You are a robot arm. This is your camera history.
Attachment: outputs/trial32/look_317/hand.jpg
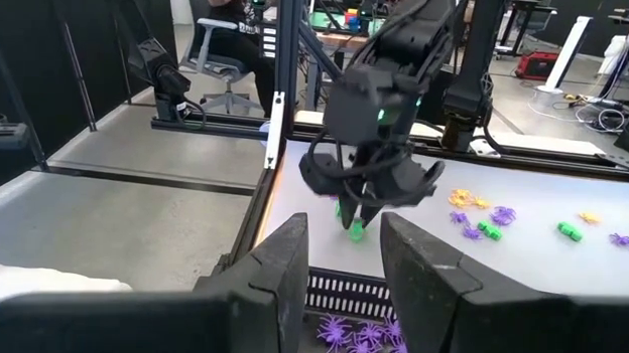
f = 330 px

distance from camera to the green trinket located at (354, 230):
0.48 m.
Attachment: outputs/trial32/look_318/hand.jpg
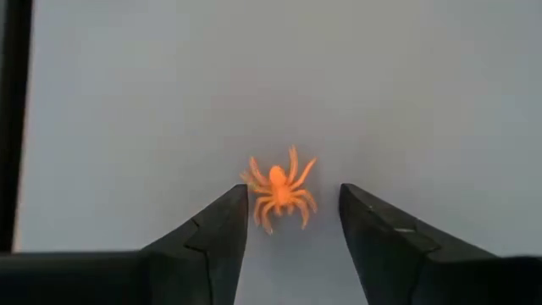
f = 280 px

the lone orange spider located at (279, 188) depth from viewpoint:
0.11 m.
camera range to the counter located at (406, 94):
0.11 m.
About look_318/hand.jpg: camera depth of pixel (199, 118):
0.12 m.
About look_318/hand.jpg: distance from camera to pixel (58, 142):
0.13 m.
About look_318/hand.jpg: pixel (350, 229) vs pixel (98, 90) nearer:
Pixel (350, 229).
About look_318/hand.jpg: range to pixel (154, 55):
0.12 m.
